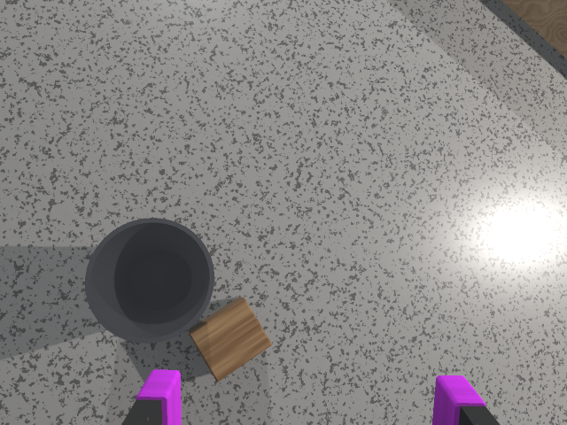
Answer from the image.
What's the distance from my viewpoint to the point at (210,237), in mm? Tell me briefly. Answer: 345 millimeters.
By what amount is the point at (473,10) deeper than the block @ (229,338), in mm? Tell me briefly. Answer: Close to 141 millimeters.
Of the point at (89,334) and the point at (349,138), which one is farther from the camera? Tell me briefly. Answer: The point at (349,138).
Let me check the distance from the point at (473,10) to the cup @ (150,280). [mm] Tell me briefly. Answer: approx 426 millimeters
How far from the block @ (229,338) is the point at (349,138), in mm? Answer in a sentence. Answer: The distance is about 209 millimeters.
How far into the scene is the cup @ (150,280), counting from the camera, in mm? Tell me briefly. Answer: 326 millimeters or so.
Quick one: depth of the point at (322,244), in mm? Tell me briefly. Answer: 364 millimeters from the camera.
